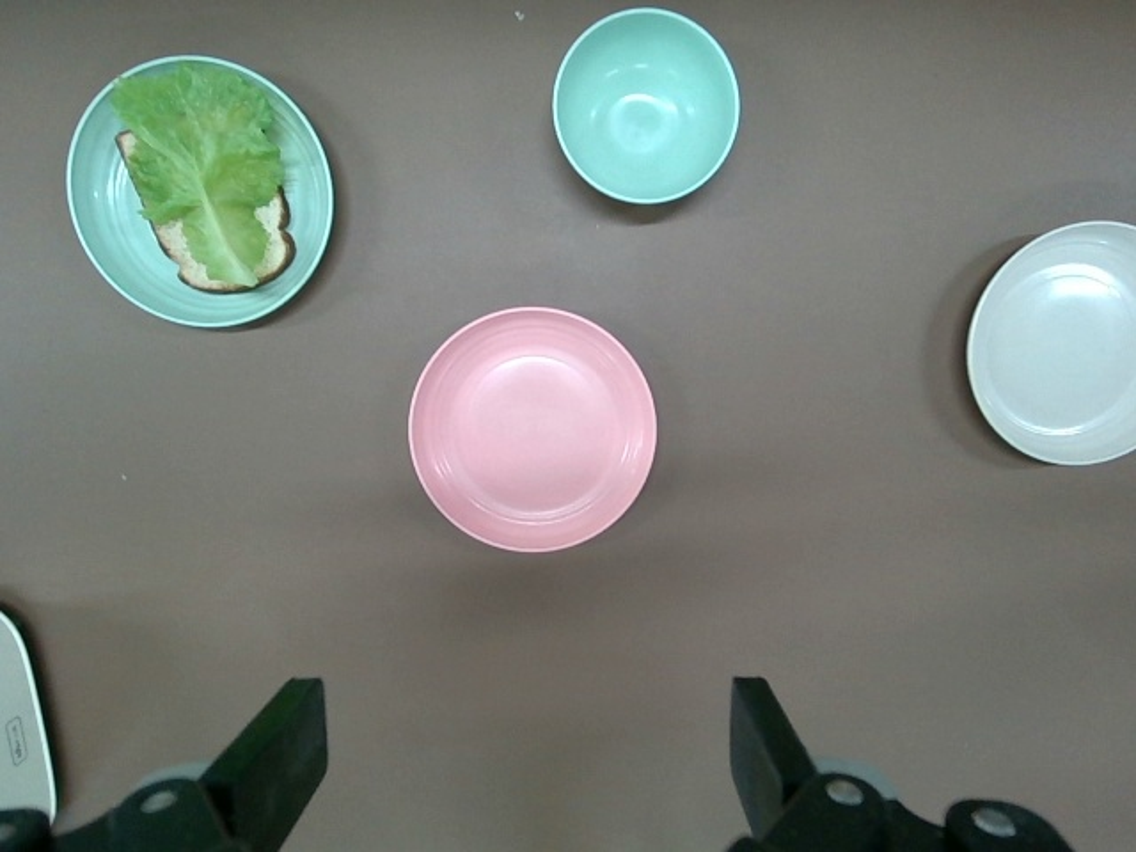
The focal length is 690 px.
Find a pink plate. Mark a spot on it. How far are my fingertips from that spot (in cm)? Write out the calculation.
Where the fingertips would meet: pixel (530, 693), depth ≈ 16.4 cm
Pink plate: pixel (533, 430), depth ≈ 57.1 cm
Forward = object depth - fingertip depth = 57.1 - 16.4 = 40.7 cm
Right of the fingertips ≈ -2.3 cm
Down from the fingertips ≈ -6.5 cm
Total distance = sqrt(forward^2 + right^2 + down^2) = sqrt(40.7^2 + (-2.3)^2 + (-6.5)^2) = 41.3 cm
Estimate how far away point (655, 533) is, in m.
0.590
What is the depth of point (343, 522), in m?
0.584
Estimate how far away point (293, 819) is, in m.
0.136
